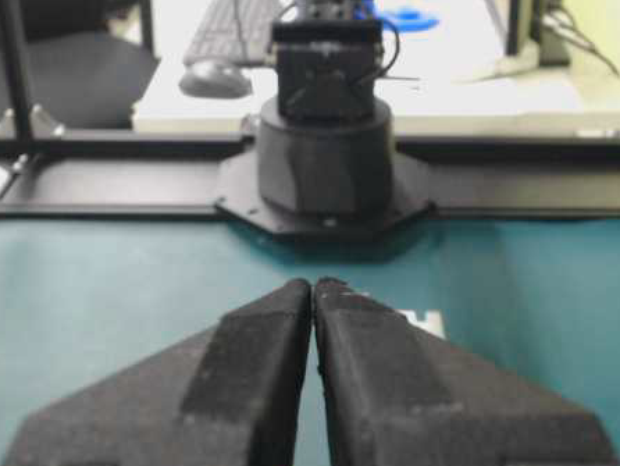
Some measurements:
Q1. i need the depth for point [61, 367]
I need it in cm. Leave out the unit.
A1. 56.7

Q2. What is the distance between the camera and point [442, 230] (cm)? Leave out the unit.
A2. 72.7

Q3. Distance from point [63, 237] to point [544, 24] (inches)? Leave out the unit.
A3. 31.3

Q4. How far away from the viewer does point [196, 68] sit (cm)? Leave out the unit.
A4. 110.0

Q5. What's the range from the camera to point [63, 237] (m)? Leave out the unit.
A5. 0.721

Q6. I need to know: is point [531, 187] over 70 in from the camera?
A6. nope

